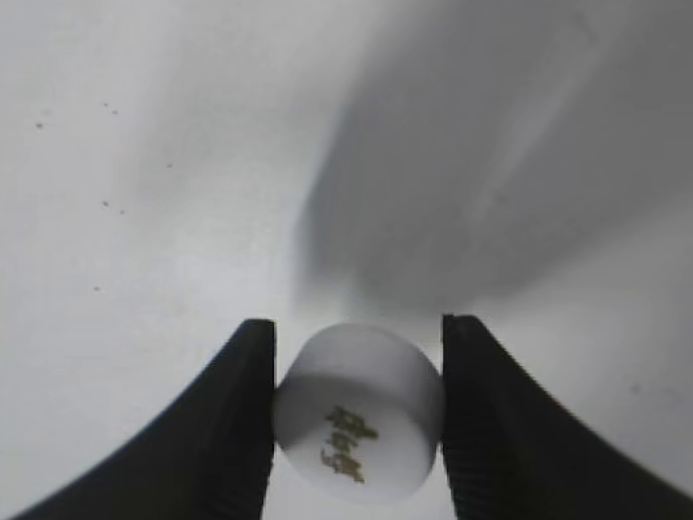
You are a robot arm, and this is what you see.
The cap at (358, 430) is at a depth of 11 centimeters.
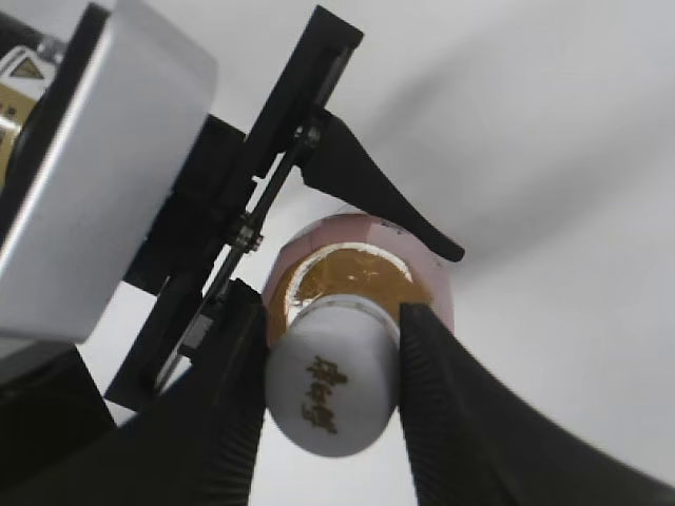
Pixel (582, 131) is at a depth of 31 centimeters.
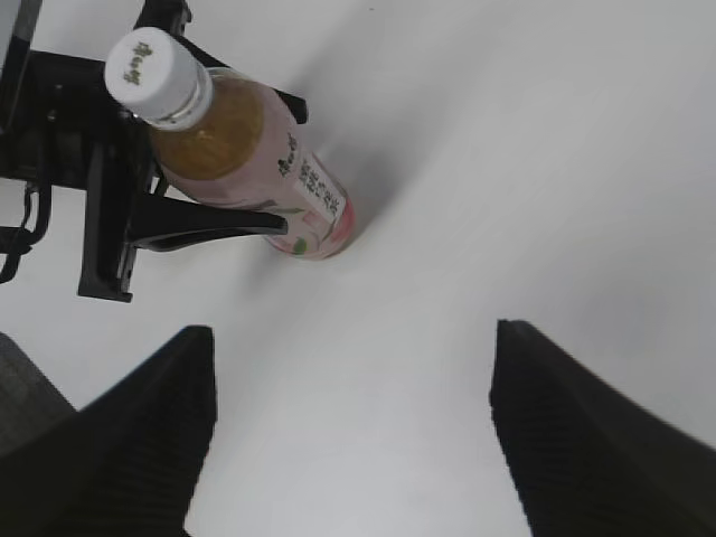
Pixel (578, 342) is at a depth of 34 centimeters.
